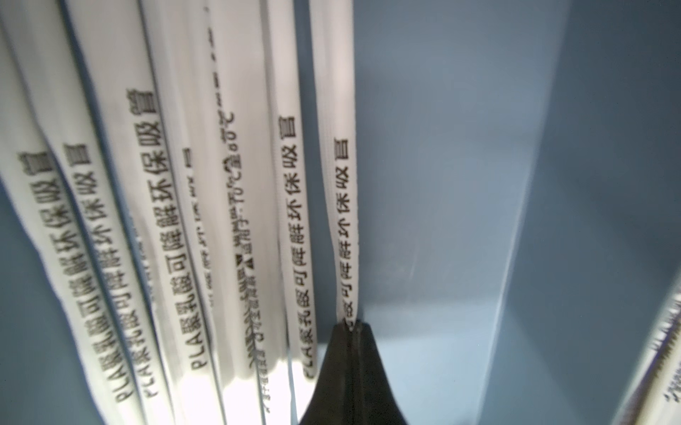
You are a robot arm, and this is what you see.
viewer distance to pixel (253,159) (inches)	3
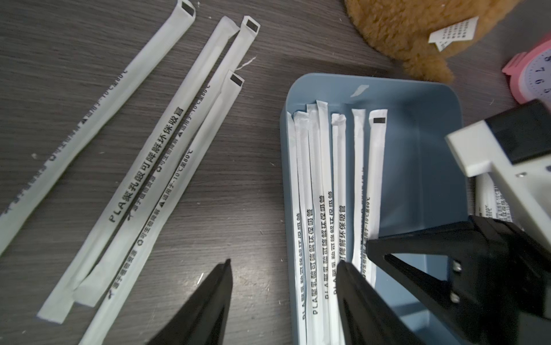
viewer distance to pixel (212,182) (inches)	6
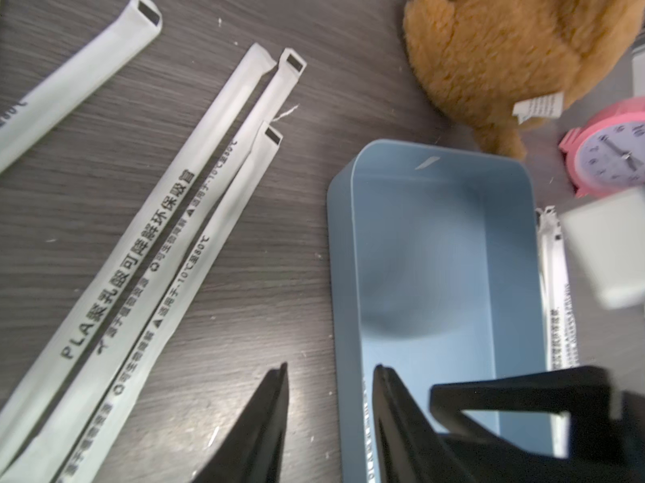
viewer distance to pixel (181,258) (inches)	5
